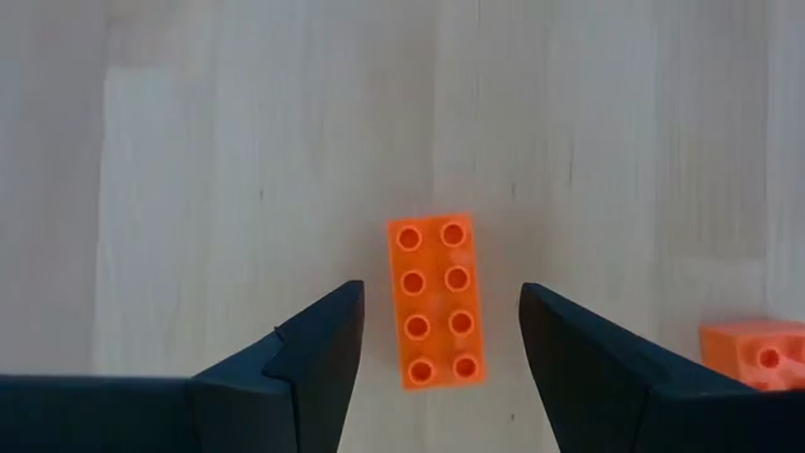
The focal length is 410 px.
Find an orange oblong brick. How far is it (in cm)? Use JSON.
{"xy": [437, 298], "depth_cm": 15.1}
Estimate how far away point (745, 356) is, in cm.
15.1
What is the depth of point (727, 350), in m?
0.16
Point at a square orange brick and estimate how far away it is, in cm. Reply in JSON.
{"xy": [757, 352], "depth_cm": 15.0}
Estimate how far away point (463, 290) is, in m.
0.15
